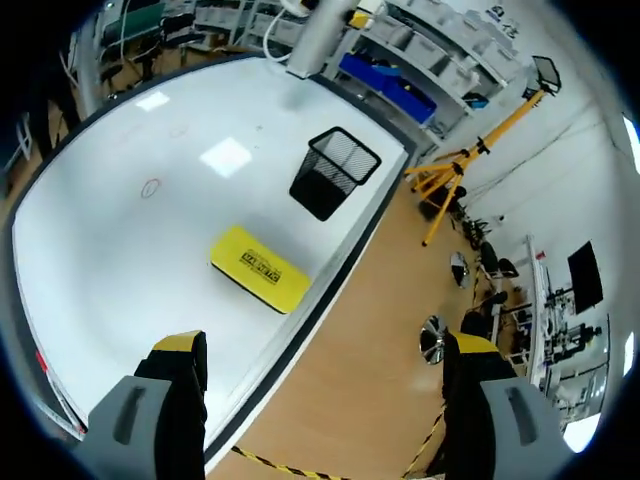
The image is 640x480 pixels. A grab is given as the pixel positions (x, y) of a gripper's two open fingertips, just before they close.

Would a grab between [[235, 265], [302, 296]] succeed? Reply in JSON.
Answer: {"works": false, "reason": "finger_hits_object"}

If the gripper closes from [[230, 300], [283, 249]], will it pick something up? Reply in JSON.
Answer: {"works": true}

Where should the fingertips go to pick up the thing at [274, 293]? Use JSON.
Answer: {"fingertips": [[240, 299], [274, 250]]}

